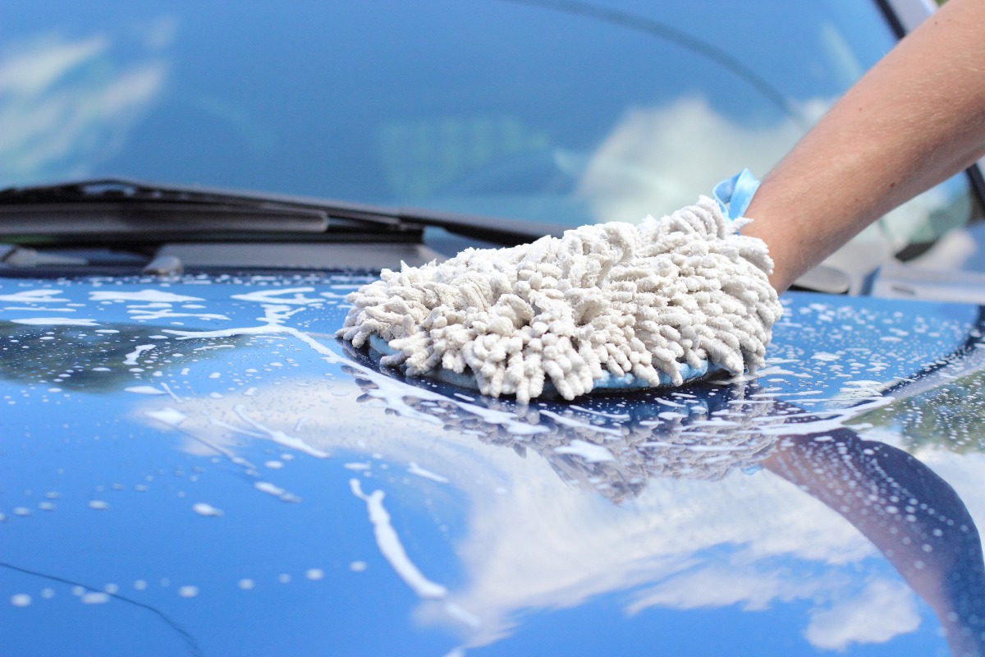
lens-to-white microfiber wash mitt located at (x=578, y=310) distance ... 0.724 metres.
